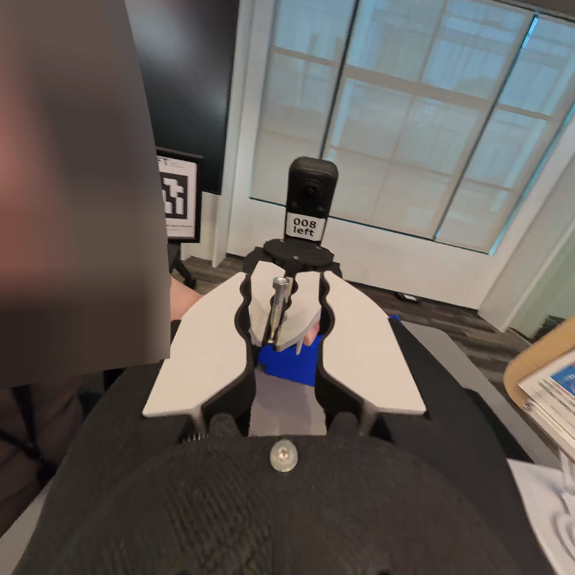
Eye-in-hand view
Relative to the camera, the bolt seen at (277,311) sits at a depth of 15.1 cm.
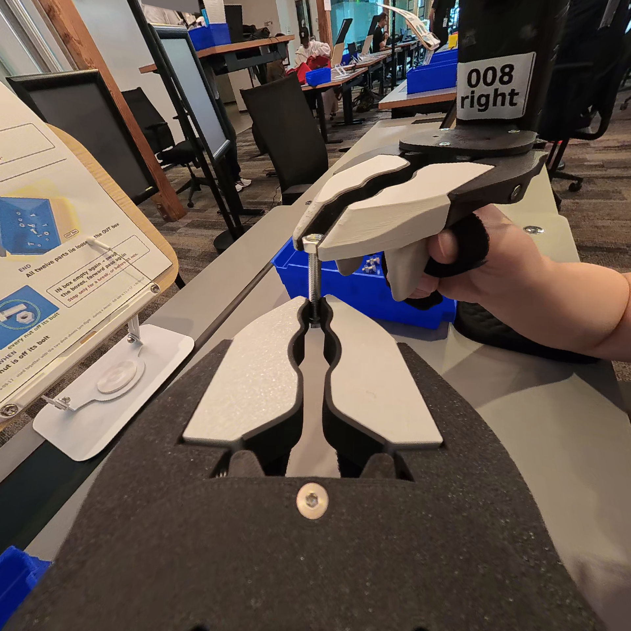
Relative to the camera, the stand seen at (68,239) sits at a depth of 32.0 cm.
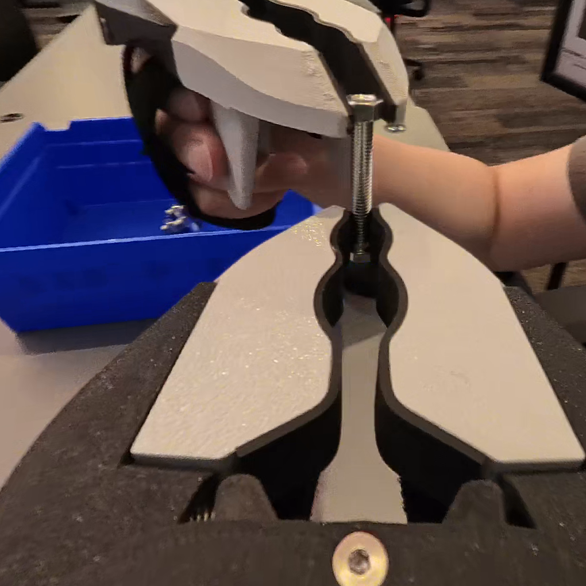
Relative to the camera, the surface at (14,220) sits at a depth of 46.3 cm.
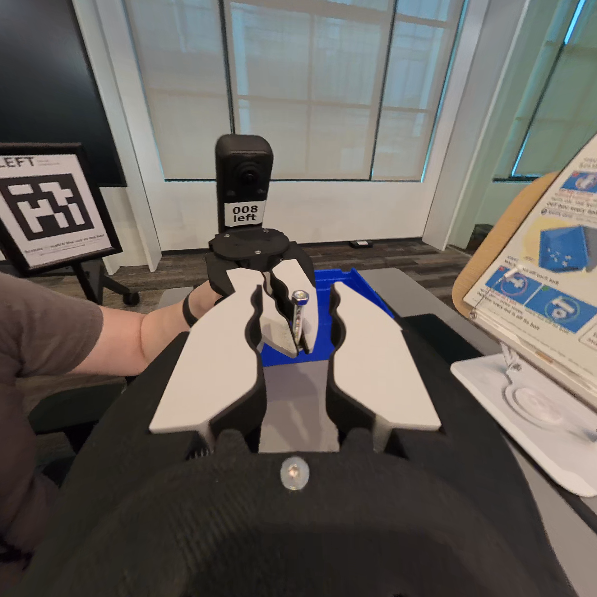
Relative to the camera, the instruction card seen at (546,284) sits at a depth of 33.9 cm.
